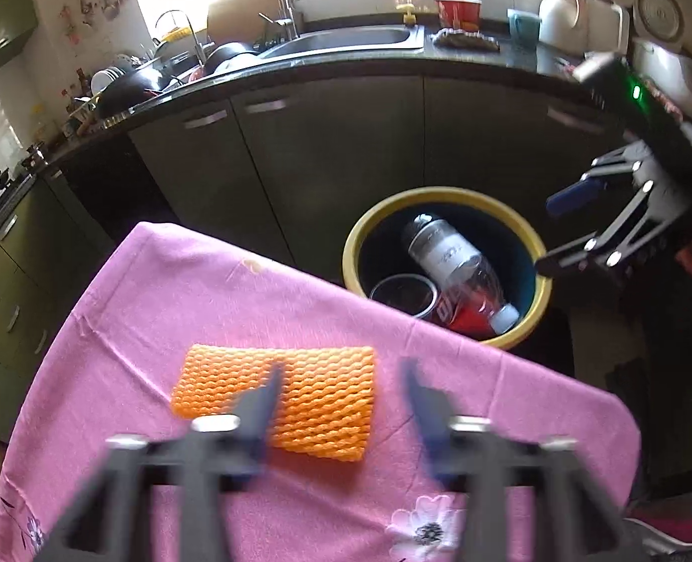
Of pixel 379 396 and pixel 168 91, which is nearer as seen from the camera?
pixel 379 396

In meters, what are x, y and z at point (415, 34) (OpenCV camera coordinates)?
(0.173, -0.614, 0.570)

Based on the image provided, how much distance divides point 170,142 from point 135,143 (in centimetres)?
14.7

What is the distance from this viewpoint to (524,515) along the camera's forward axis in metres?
0.13

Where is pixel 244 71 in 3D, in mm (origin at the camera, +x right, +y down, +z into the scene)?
(-216, -453, 525)

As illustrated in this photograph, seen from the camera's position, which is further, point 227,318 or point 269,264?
point 269,264

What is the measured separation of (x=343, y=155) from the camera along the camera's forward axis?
2.064ft

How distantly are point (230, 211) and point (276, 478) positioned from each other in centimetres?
83.0

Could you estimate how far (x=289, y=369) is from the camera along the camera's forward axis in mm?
189

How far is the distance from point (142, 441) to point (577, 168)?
0.74m

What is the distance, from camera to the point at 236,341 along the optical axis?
0.23 meters

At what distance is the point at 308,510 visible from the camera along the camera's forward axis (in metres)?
0.15

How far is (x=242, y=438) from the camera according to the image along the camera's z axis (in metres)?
0.07

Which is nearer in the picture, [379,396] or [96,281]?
[379,396]

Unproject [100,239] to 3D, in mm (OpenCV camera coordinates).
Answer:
(-1273, -227, 1218)

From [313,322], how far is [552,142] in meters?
0.57

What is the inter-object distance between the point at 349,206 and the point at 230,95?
391mm

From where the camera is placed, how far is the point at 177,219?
0.95 metres

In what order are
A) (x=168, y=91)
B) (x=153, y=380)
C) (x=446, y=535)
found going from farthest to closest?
(x=168, y=91)
(x=153, y=380)
(x=446, y=535)

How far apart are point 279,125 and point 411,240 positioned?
42.0 cm

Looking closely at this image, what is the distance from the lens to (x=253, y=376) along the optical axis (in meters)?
0.18

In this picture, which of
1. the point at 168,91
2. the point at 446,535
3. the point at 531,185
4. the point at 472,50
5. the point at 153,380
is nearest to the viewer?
the point at 446,535

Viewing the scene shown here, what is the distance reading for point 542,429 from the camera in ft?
0.52
